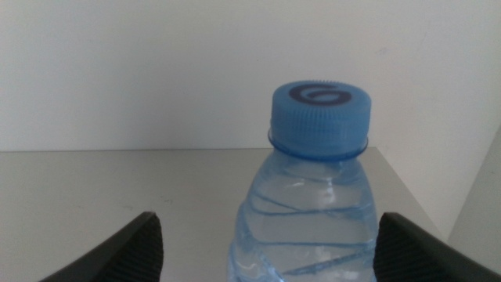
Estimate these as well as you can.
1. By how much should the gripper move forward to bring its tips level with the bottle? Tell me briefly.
6.1 inches.
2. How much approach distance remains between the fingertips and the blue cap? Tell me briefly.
Roughly 10.1 inches ahead of the tips.
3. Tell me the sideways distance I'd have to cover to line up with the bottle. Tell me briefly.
It's 1.6 inches to the right.
